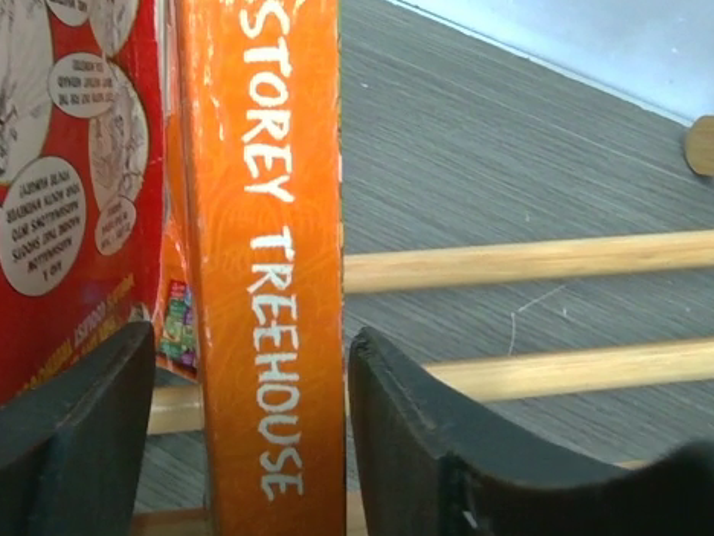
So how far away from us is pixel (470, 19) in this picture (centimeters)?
40.0 centimeters
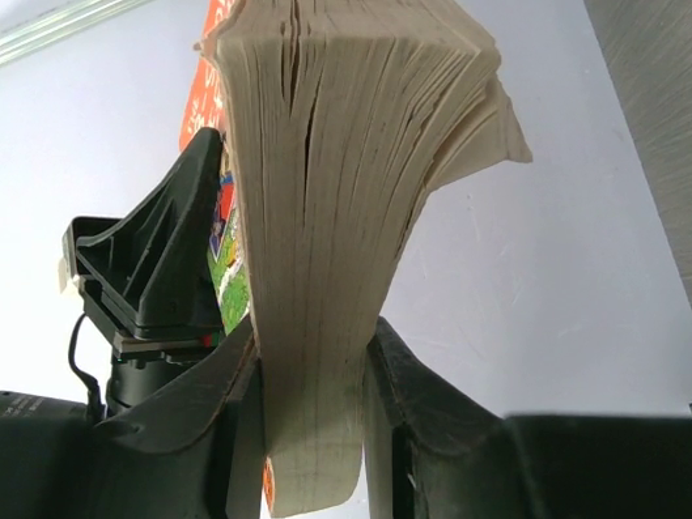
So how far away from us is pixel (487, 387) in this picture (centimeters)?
69.0 centimeters
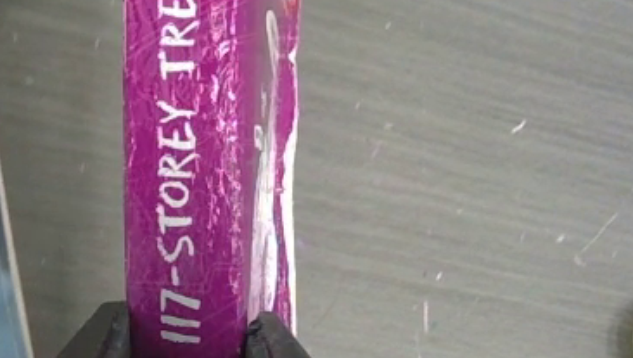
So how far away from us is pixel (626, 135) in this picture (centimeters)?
52.1 centimeters
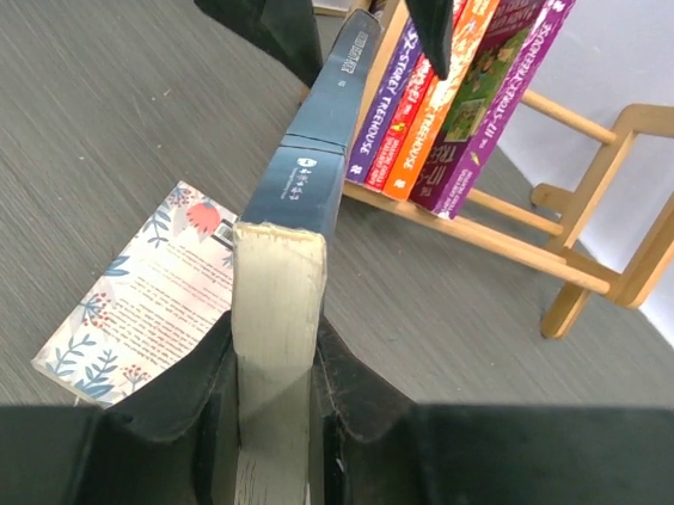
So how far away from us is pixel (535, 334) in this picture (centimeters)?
62.1 centimeters
